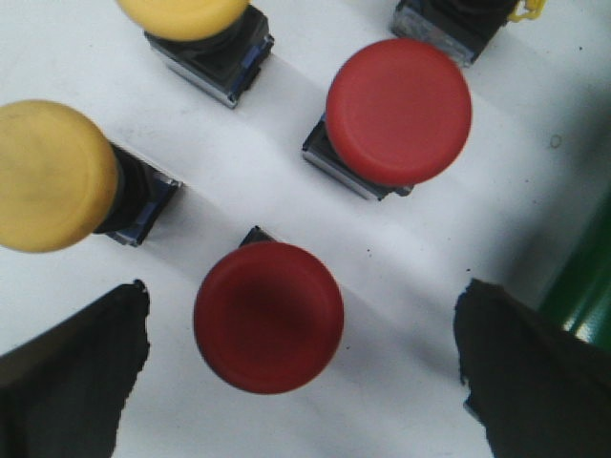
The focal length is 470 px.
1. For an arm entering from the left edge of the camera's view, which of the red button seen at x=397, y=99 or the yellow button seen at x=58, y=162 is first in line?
The yellow button.
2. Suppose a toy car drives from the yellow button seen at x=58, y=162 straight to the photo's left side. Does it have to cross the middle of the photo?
No.
